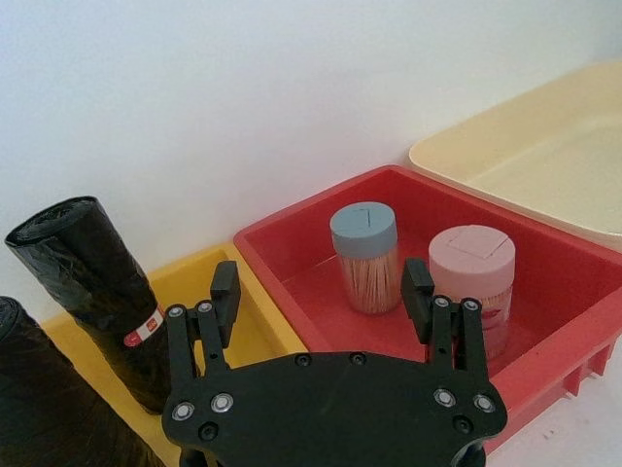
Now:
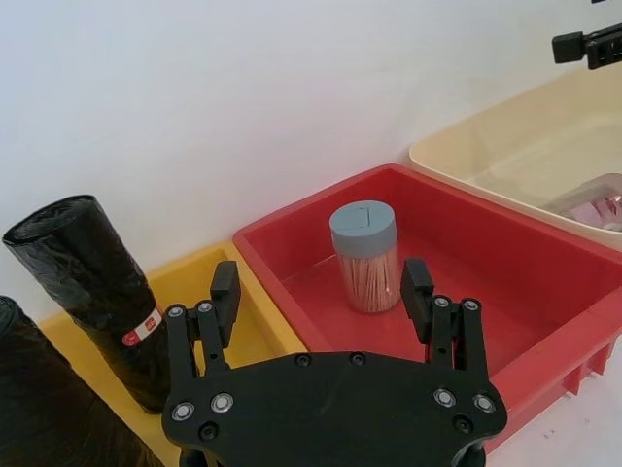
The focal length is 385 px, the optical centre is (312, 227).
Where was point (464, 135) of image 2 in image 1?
[464, 136]
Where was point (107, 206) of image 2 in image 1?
[108, 208]
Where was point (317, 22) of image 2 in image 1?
[317, 24]
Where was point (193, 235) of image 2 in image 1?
[194, 236]
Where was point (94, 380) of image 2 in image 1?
[96, 381]
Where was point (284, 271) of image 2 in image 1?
[284, 272]
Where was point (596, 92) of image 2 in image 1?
[596, 93]
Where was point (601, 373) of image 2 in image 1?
[601, 374]
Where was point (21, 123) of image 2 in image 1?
[23, 124]
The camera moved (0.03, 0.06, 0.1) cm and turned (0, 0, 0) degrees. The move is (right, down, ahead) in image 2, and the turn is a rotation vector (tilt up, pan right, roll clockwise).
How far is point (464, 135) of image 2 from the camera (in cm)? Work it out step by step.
Same point in image 1: (464, 136)
Lens distortion: small
Without the rotation = (464, 136) rotated by (0, 0, 0) degrees = (464, 136)
Shift in y = 136 − 135 = 1 px, too small to triangulate
Estimated depth ≈ 44.9 cm
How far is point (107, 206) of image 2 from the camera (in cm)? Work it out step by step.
Same point in image 1: (108, 208)
Lens distortion: small
Without the rotation = (108, 208) rotated by (0, 0, 0) degrees = (108, 208)
Shift in y = 208 − 206 = 2 px, too small to triangulate
Estimated depth ≈ 28.9 cm
